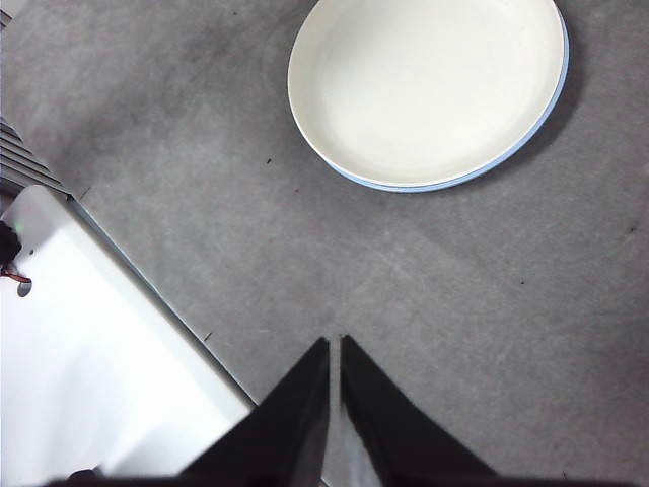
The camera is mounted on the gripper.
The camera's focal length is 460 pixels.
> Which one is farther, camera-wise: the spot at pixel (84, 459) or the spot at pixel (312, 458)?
The spot at pixel (84, 459) is the more distant one.
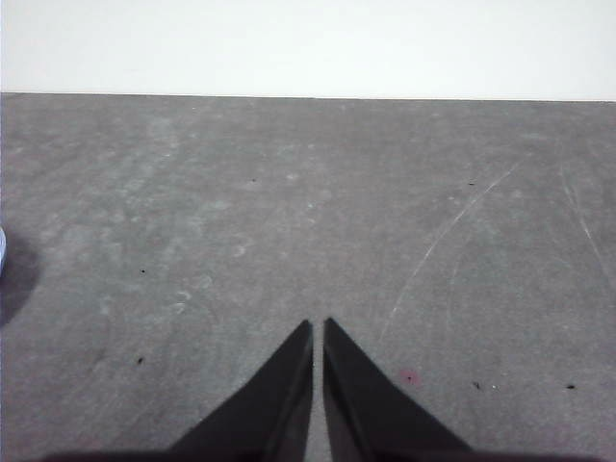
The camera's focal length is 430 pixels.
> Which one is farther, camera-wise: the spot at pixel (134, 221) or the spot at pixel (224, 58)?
The spot at pixel (224, 58) is the more distant one.
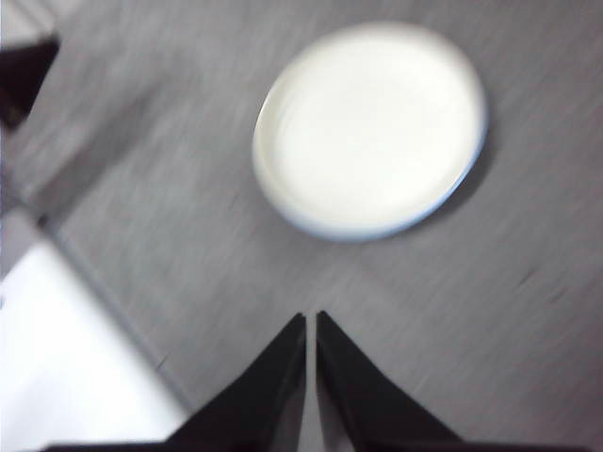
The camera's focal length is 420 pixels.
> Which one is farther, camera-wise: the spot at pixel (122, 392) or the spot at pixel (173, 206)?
The spot at pixel (173, 206) is the more distant one.
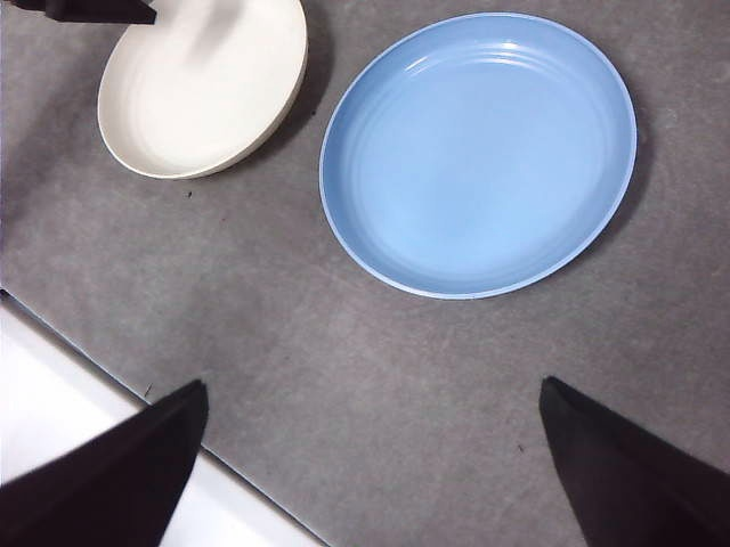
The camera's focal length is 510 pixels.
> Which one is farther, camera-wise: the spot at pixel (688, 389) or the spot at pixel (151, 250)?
The spot at pixel (151, 250) is the more distant one.
